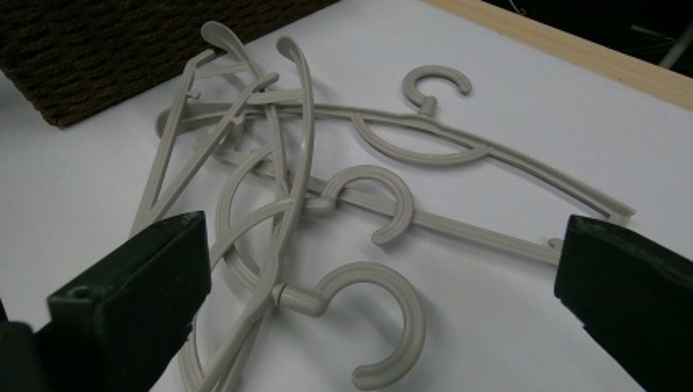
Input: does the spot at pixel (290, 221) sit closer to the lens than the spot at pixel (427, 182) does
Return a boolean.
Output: true
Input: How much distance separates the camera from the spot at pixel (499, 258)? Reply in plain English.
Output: Around 23.7 cm.
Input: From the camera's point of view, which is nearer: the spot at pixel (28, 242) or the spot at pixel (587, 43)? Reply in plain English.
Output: That's the spot at pixel (28, 242).
